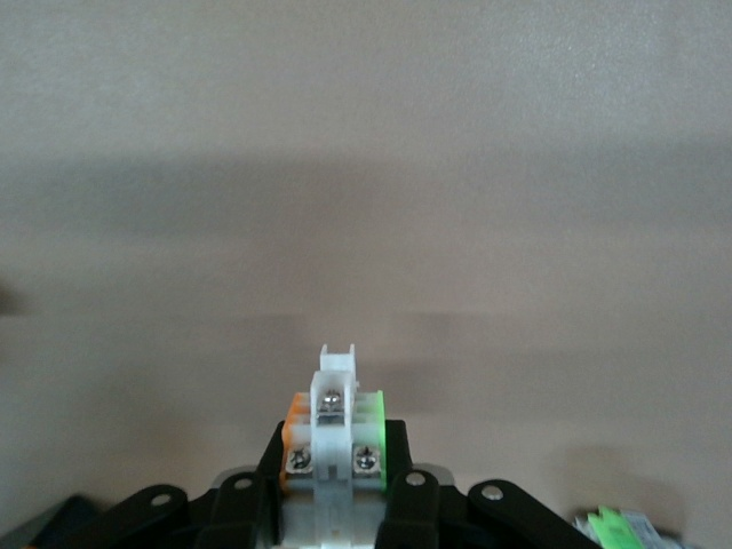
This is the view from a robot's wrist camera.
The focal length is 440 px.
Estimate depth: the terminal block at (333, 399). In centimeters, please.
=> 12.9
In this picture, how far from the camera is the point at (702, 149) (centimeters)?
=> 16.4
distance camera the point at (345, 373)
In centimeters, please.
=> 13.8
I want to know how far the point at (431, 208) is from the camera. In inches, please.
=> 6.9
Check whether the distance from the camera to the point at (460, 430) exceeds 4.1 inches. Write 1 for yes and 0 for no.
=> 1
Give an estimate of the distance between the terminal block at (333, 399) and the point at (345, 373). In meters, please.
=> 0.011
